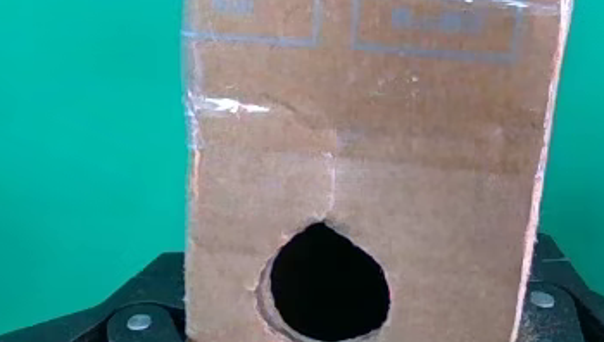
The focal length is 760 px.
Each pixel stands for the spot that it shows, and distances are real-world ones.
The distance of the spot at 31,223 from the spot at 4,232 is about 2.2 centimetres.
The picture puts the spot at 64,37 at a depth of 53.2 centimetres.
The camera depth at the spot at 31,223 is 52.8 centimetres.
Taking depth into account, the spot at 138,128 and the spot at 4,266 are 13.8 centimetres apart.
The spot at 4,266 has a depth from the camera of 53.1 centimetres.
The actual distance between the spot at 138,23 and the spot at 64,37 is close to 5.6 centimetres.
The spot at 138,23 appears at a camera distance of 52.0 centimetres.
